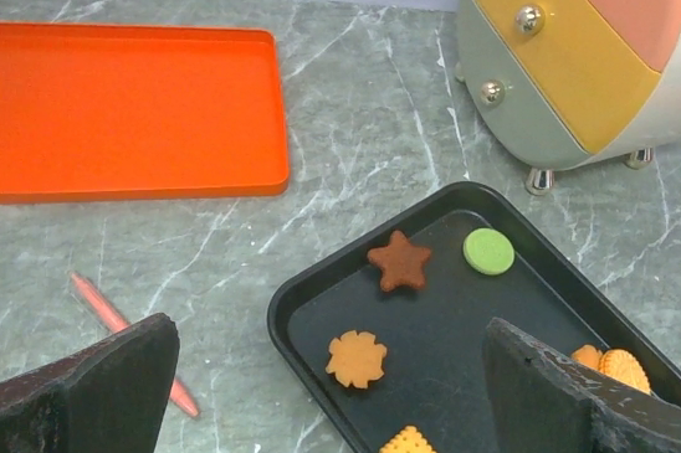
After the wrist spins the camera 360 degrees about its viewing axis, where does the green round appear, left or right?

right

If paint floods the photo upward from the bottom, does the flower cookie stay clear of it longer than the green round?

no

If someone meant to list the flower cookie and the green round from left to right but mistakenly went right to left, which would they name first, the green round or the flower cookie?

the green round

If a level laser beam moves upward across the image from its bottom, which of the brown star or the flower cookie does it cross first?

the flower cookie

